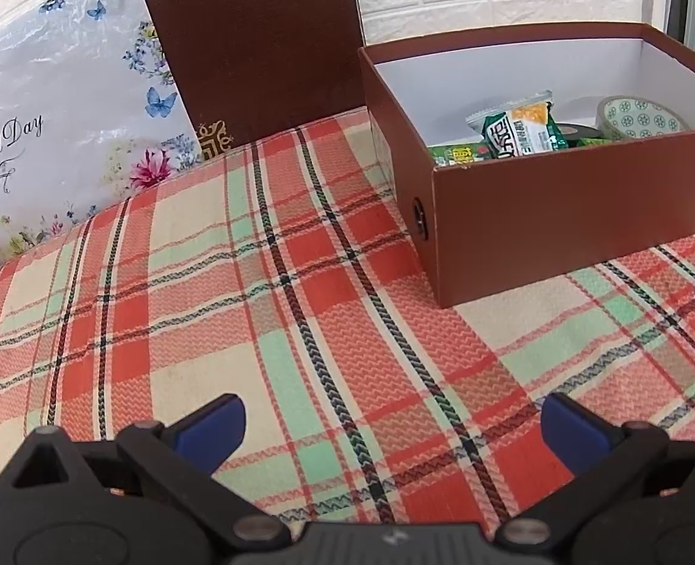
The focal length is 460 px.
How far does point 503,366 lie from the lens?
24.1 centimetres

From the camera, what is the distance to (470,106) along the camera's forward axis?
372mm

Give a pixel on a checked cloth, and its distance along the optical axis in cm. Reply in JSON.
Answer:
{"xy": [295, 286], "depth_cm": 31.9}

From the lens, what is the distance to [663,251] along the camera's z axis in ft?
0.90

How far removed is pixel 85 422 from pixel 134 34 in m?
0.36

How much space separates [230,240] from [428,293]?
17.6 cm

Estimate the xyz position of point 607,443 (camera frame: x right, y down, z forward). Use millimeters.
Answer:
(61, 38, 90)

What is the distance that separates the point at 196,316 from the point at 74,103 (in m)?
0.29

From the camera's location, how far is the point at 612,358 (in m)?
0.22

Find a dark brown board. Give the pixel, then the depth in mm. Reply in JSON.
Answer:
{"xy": [248, 22], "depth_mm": 409}

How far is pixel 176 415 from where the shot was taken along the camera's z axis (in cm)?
26.1

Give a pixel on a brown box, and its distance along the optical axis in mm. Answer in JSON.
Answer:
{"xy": [587, 213], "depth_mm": 235}

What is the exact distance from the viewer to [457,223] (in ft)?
0.75

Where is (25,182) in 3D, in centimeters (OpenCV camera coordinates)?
(-37.9, -11.6, 42.6)

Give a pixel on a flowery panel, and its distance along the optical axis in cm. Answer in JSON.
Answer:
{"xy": [25, 138], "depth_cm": 39.7}

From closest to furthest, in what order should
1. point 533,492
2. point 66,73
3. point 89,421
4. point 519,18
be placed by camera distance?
1. point 533,492
2. point 89,421
3. point 66,73
4. point 519,18

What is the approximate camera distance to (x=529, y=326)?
25.6 cm

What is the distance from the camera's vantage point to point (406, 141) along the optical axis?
0.810 ft

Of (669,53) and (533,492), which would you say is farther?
(669,53)

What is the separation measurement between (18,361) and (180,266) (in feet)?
0.59
